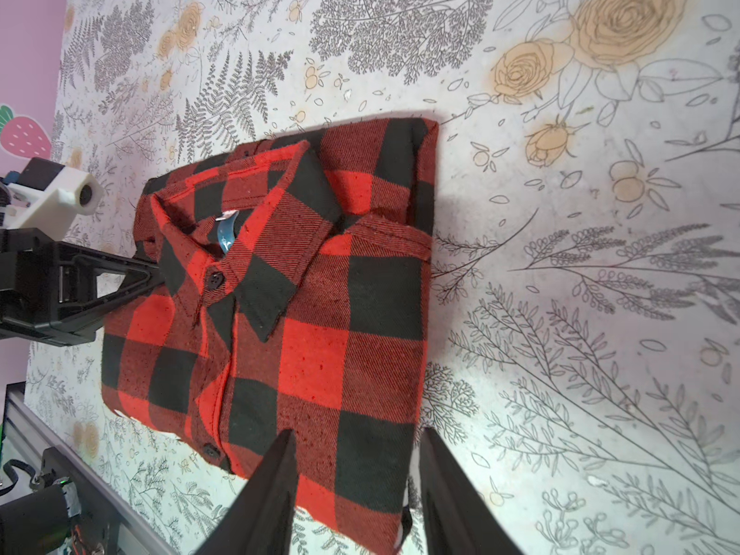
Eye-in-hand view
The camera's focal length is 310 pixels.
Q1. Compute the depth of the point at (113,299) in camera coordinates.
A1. 24.1 cm

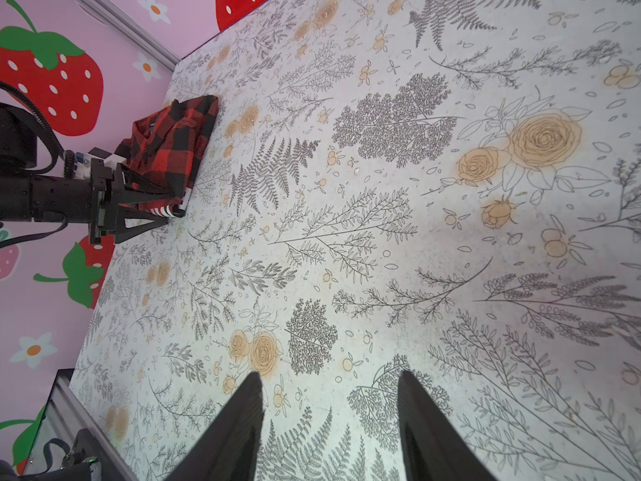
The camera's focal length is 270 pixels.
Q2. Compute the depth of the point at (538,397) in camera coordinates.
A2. 15.0 cm

